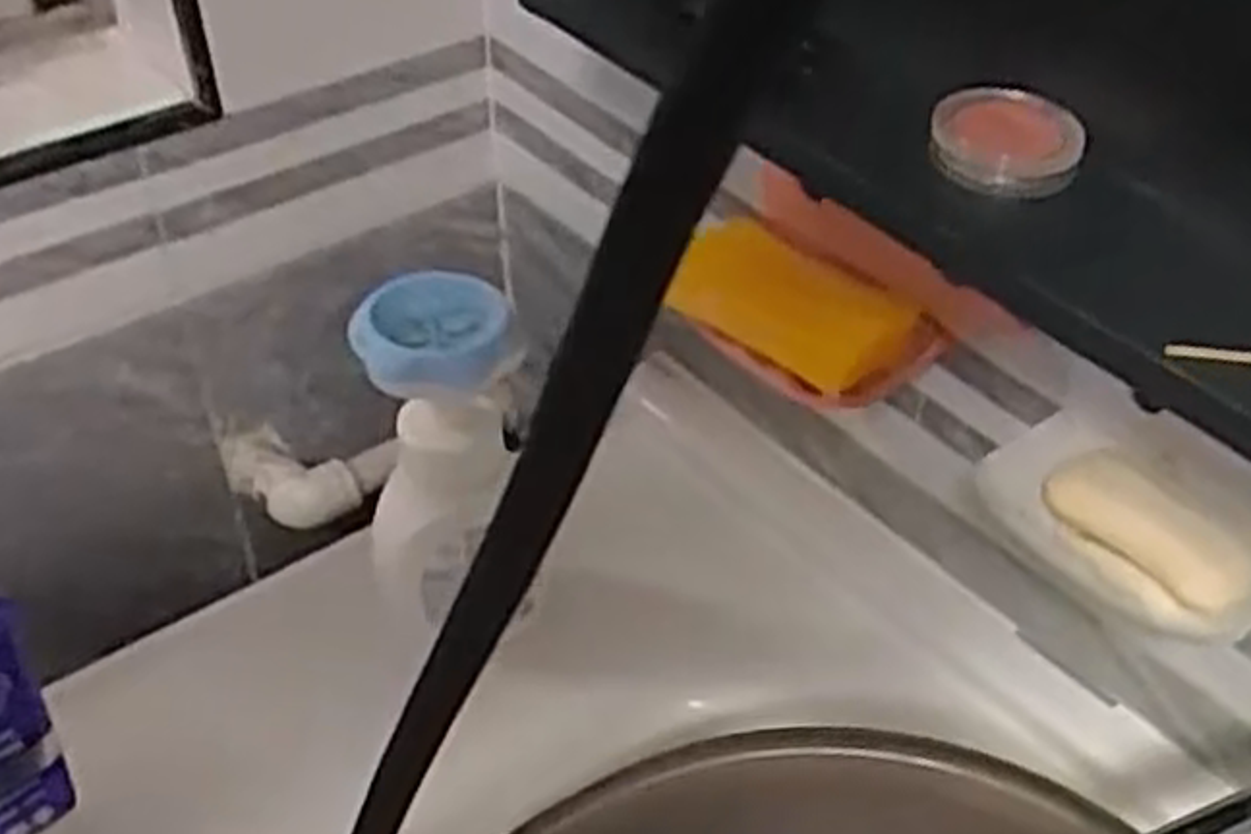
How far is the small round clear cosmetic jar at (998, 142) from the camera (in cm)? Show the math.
Edge pixels: (929, 142), (1087, 142)
Real size ≈ 5.9 cm
Size in pixels = 1087 - 929 = 158 px
Focal length ≈ 1390 px
Depth = focal length · real size / size in pixels = 1390 · 5.9 / 158 = 51.9 cm
